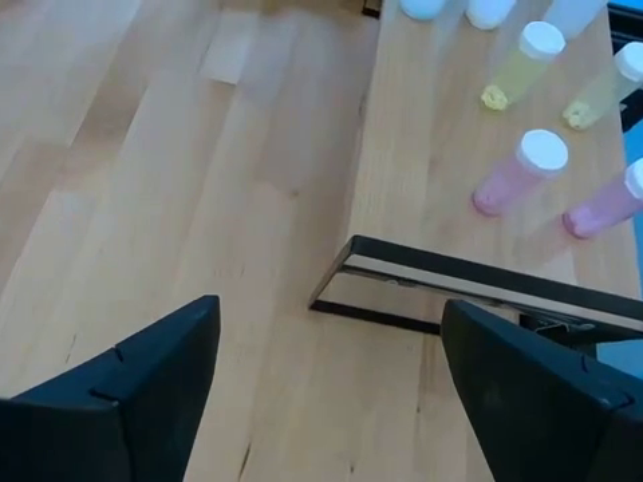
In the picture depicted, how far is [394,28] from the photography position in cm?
35.0

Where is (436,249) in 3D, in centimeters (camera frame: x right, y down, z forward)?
(7.2, 0.6, 28.1)

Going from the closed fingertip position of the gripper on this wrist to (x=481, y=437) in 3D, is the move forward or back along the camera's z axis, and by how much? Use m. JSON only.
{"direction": "back", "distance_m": 0.020}

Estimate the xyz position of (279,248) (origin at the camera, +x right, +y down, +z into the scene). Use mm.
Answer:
(-42, 7, 420)

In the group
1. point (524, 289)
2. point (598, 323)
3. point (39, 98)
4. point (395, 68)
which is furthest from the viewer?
point (39, 98)

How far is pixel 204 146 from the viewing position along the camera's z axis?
0.449m

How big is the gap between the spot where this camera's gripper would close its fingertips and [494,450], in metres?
0.044

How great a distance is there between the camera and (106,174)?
0.418 metres

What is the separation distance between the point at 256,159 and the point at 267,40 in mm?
169

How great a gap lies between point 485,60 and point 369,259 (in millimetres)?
209

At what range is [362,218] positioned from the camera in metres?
0.280

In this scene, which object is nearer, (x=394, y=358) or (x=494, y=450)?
(x=494, y=450)

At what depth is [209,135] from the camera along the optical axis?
455mm

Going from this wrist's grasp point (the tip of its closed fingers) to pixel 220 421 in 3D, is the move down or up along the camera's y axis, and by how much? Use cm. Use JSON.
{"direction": "down", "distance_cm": 13.0}

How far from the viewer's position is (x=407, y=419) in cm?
38.1

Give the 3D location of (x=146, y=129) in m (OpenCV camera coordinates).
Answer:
(-0.184, -0.118, 0.445)

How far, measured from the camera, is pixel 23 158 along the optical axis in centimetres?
41.0

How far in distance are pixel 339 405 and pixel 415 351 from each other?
0.286 ft

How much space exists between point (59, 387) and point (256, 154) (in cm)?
41.3

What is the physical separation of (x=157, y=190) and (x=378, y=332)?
255 millimetres

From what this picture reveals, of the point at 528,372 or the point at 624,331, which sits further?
the point at 624,331

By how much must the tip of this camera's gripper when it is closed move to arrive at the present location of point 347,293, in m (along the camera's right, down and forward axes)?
(0.021, 0.030, 0.303)

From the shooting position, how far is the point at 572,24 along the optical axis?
365mm

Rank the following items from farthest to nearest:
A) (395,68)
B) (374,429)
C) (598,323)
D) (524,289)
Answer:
(374,429) → (395,68) → (598,323) → (524,289)

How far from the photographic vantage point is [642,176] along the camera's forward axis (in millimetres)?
251

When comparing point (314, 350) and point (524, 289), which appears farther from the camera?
point (314, 350)

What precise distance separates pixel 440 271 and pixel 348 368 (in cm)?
18.2
